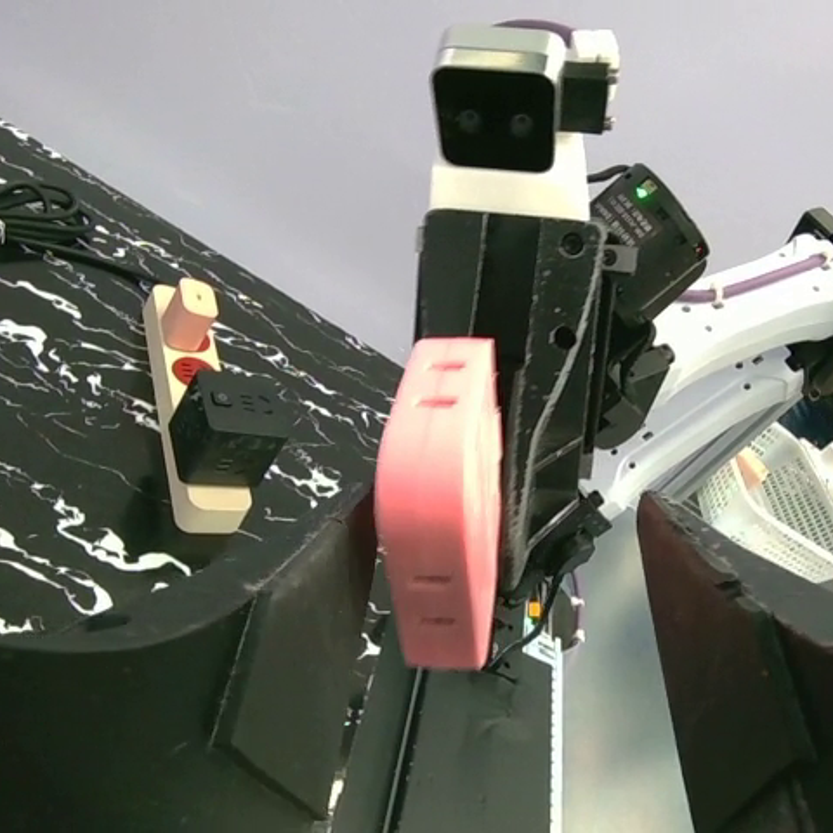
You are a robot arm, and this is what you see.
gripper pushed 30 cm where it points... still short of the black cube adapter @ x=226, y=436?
no
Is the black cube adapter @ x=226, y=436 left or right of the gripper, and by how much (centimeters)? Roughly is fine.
For the fingers to line up with the black cube adapter @ x=226, y=436, the hand should shift 19 cm to the left.
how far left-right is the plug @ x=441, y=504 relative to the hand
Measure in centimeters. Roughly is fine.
Centering the tool tip on the plug @ x=441, y=504 calls for a sideways translation of 1 cm to the left.
